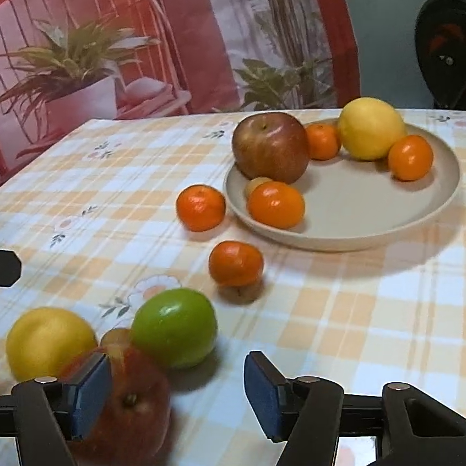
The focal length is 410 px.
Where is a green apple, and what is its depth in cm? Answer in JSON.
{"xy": [174, 326], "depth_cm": 21.2}
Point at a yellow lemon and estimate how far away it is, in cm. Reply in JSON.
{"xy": [50, 342], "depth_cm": 21.8}
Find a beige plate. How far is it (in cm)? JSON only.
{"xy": [379, 216], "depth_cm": 27.6}
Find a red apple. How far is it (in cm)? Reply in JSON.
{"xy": [131, 411], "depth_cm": 17.2}
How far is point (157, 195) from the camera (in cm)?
40.9
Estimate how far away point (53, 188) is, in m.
0.517
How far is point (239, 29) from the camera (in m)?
0.789
